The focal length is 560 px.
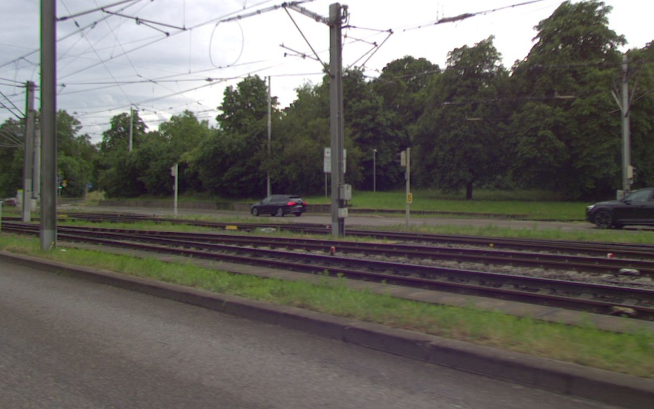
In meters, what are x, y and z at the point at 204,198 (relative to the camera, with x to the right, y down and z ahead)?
(-11.49, -0.58, 54.37)

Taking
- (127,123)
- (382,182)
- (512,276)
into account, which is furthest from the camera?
(127,123)

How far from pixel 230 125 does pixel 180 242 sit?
44124mm

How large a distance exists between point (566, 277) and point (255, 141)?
39.2m

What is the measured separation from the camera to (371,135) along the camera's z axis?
53304mm

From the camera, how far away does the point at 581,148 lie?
122 feet

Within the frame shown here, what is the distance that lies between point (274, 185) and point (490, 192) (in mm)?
20699

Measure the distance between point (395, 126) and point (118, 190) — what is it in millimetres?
31148

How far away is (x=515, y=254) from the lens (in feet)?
42.5

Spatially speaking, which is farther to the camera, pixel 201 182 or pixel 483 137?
pixel 201 182

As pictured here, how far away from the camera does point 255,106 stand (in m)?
62.1

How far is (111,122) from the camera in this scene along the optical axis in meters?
79.7

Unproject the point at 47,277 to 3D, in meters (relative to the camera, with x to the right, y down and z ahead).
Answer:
(-4.88, 1.22, 10.33)

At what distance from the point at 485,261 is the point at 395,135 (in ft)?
144

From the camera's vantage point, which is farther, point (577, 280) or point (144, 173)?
point (144, 173)

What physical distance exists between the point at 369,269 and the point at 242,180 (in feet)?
128

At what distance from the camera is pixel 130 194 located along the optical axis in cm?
6310

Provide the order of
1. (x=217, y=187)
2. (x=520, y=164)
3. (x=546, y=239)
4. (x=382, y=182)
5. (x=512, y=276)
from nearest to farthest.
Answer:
(x=512, y=276) < (x=546, y=239) < (x=520, y=164) < (x=217, y=187) < (x=382, y=182)

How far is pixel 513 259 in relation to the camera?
12.8m

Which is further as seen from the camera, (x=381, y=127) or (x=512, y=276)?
(x=381, y=127)

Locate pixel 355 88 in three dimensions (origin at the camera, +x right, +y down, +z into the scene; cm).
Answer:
(284, -1126, 5580)

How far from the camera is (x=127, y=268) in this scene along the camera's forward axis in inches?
383

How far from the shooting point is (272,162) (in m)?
45.4
